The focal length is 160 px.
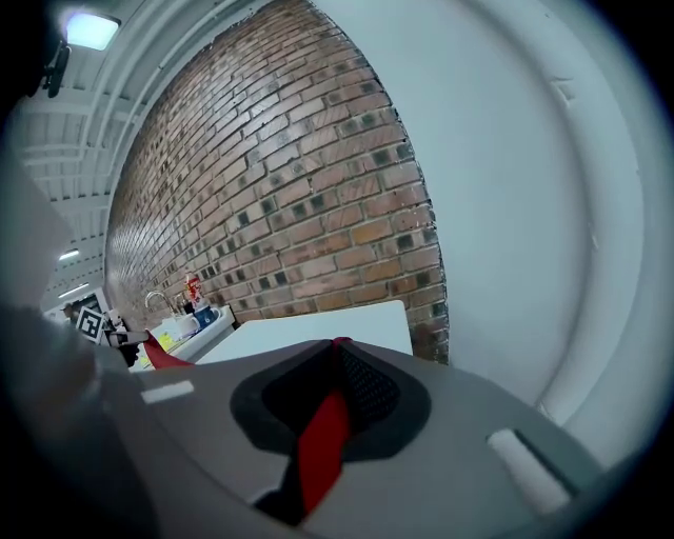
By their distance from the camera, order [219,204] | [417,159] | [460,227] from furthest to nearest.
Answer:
[219,204] > [417,159] > [460,227]

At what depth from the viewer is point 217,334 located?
1.750ft

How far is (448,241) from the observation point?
0.35 meters

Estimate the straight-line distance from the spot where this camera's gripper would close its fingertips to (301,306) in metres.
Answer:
0.46

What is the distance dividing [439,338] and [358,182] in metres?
0.57

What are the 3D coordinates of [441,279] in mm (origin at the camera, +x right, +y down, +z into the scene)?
(312, 47, 428)

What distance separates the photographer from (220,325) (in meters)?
0.55

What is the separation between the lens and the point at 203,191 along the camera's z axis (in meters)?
0.51

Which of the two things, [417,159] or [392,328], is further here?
[417,159]

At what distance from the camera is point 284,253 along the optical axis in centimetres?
50.3

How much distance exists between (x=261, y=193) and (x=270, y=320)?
442 millimetres

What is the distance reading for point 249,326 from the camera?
53.9cm

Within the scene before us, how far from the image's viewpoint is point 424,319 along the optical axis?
47.0 cm

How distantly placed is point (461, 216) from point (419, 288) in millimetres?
254

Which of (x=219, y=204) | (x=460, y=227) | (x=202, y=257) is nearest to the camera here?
(x=460, y=227)

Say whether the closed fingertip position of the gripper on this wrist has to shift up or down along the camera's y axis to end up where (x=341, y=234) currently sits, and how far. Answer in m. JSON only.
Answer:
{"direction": "up", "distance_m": 0.138}

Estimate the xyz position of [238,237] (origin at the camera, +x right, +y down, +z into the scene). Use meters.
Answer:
(-0.360, -0.097, 0.523)

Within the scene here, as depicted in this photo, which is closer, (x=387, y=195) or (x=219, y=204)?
(x=387, y=195)

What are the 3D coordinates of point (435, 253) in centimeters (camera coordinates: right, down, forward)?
(27.9, -3.1, 41.3)

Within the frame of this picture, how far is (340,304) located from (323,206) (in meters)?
0.31

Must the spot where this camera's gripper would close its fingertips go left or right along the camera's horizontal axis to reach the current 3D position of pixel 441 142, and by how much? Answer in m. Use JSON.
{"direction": "right", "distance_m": 0.200}

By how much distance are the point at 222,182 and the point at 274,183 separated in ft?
0.78

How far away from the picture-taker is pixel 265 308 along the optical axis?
0.58 meters

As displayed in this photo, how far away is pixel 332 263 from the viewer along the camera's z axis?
48.1 cm

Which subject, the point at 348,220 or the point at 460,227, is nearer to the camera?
the point at 460,227

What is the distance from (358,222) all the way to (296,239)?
7.72 inches

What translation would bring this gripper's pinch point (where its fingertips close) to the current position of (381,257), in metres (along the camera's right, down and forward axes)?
(0.134, -0.072, 0.341)
